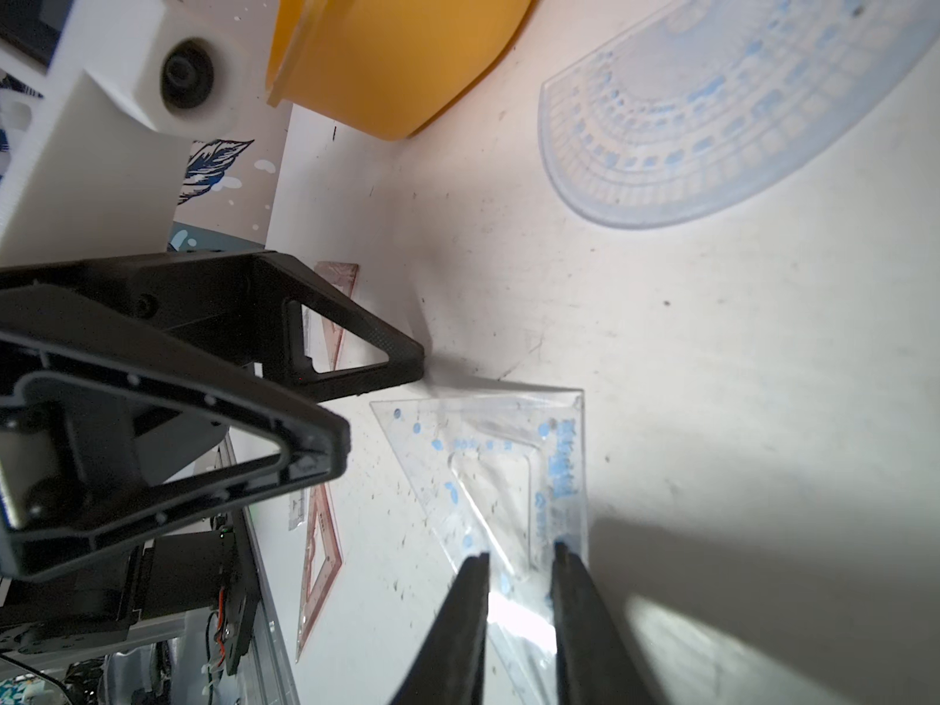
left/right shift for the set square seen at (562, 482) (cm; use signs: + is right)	+1.2
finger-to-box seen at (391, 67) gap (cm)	17.4
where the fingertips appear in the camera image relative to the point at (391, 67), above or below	below
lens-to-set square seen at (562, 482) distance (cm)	10.5
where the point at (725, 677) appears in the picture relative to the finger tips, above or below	below
